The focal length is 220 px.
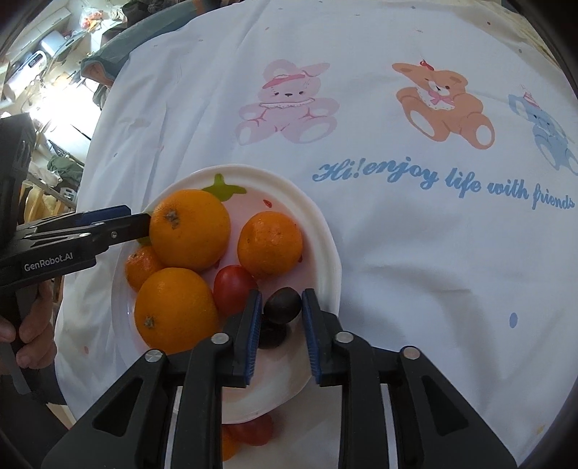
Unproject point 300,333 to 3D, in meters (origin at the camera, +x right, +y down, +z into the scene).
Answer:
(0.012, 0.057, 0.125)

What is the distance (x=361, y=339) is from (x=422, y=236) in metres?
0.08

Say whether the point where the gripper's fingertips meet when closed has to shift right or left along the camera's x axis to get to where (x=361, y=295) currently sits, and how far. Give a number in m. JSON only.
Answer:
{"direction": "right", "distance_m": 0.047}

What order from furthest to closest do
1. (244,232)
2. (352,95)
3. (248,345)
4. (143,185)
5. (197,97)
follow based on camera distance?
(197,97), (143,185), (352,95), (244,232), (248,345)

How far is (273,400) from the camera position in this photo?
101mm

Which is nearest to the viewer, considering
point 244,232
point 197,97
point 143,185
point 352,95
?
point 244,232

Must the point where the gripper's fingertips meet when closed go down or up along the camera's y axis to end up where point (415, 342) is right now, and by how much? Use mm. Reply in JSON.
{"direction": "down", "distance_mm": 23}

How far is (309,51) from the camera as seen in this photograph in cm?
22.4

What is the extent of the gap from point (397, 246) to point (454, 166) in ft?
0.28

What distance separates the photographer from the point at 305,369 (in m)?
0.11

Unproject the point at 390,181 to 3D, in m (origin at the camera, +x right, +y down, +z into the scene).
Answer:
(0.076, -0.040, 0.137)

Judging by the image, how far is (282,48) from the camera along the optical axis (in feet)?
0.79

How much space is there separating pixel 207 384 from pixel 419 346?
0.371 feet

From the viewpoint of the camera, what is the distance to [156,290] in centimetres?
11.7

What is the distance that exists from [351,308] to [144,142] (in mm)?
327

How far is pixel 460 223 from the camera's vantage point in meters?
0.11

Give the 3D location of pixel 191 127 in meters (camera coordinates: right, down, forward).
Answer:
(-0.109, -0.137, 0.232)

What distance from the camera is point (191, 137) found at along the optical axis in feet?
0.74

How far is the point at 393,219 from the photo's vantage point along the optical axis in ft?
0.42

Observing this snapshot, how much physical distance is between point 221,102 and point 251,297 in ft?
0.78

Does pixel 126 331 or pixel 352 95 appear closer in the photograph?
pixel 126 331

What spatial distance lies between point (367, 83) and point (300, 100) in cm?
7.5

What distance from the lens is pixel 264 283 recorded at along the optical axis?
0.471 ft

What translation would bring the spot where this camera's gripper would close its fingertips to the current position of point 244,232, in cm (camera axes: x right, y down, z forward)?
(-2.4, -4.1, 1.1)

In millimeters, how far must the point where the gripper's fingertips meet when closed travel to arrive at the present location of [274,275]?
16

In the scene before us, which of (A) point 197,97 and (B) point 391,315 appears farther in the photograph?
(A) point 197,97

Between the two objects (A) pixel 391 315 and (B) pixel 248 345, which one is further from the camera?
(A) pixel 391 315
